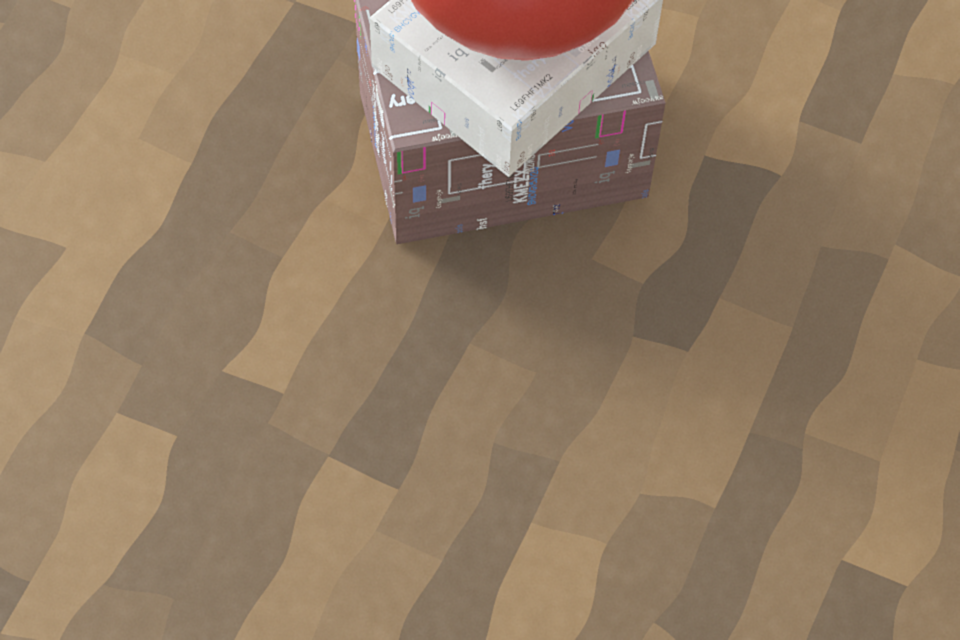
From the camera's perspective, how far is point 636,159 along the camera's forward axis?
0.654 metres

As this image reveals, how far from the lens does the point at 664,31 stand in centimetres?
71.1

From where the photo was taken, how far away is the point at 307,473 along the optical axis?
2.067ft

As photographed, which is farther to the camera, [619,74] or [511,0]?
[619,74]

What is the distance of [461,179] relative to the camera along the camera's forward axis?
0.640m

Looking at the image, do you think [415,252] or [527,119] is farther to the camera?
[415,252]

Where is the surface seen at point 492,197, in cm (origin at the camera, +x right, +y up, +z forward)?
(0.4, 4.0, 65.5)

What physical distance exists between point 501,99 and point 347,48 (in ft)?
0.415

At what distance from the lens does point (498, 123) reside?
0.592 metres

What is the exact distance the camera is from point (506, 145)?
0.598 m

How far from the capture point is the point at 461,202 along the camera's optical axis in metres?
0.653

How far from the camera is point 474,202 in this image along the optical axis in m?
0.655

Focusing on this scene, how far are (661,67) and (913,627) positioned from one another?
0.215m

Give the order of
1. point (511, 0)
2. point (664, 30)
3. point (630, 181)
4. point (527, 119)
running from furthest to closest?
point (664, 30) > point (630, 181) > point (527, 119) > point (511, 0)

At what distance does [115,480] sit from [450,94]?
0.159 metres

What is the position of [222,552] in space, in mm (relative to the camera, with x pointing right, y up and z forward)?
(-79, -71, 617)

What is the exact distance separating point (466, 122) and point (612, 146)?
0.193ft

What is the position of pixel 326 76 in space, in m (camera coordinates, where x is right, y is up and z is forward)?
(-0.053, 0.084, 0.699)

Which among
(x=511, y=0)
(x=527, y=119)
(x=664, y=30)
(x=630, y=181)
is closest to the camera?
(x=511, y=0)

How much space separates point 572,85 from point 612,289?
0.086m

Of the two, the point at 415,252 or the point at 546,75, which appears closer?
the point at 546,75

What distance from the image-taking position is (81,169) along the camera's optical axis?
2.230ft

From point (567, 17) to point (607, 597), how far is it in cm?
17.8
